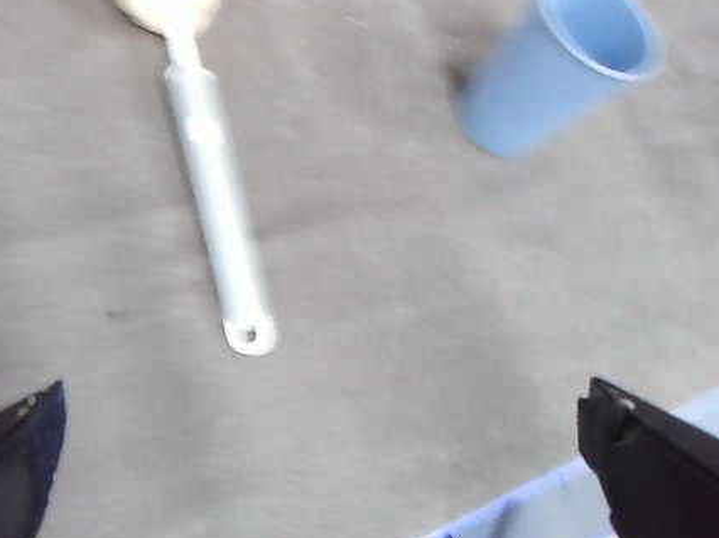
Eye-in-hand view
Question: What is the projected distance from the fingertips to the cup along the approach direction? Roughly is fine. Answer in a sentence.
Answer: It's 34 cm.

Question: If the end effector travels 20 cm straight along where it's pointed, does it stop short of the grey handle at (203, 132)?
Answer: Yes.

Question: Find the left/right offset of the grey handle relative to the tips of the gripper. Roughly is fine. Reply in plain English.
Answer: 7 cm to the left to line up with the grey handle.

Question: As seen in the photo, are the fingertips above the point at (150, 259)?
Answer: No.

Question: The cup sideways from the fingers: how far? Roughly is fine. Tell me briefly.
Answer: Approximately 12 cm to the right.

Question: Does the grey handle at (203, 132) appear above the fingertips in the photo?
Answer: Yes.

